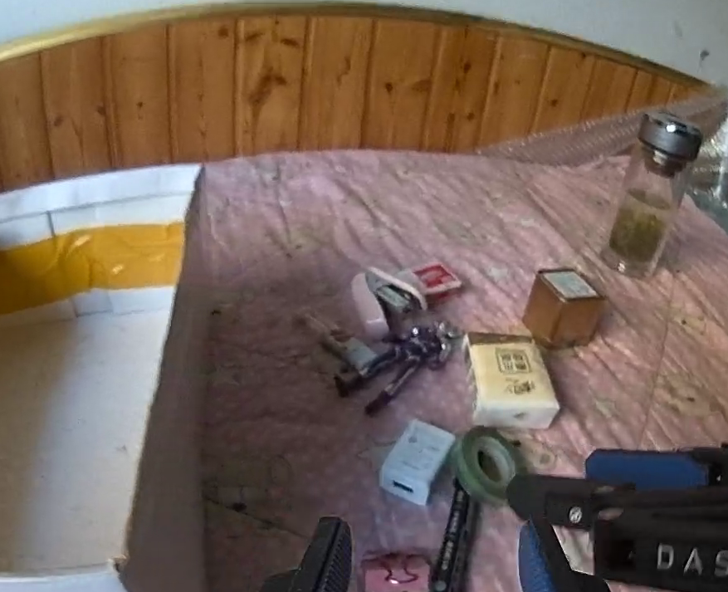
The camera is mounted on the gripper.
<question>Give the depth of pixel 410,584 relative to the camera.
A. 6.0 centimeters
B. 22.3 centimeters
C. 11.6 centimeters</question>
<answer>B.</answer>
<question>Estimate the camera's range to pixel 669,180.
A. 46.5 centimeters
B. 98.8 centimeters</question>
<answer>A.</answer>
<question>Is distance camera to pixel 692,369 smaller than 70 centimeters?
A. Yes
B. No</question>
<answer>A.</answer>
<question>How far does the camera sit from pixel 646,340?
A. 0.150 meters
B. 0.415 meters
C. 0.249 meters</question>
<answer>B.</answer>
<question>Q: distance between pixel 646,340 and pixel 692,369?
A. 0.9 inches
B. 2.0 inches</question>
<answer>B.</answer>
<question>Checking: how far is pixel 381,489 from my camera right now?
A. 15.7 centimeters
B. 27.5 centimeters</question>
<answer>B.</answer>
